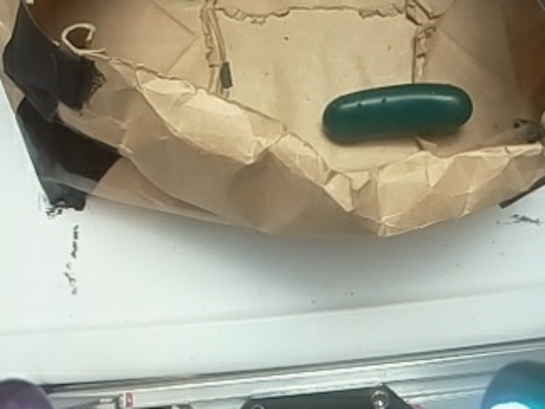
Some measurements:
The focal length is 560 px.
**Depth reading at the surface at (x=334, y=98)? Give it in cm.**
about 28.8 centimetres

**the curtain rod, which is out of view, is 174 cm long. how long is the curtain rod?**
174 cm

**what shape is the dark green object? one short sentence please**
it's a long, rounded shape, a bit like a sausage.

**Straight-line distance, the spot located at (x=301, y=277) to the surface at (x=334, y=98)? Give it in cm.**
about 9.4 centimetres

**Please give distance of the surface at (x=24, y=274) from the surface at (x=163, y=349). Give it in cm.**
about 8.4 centimetres

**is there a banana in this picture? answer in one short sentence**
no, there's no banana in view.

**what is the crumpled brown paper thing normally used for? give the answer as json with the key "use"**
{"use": "holding or carrying things"}

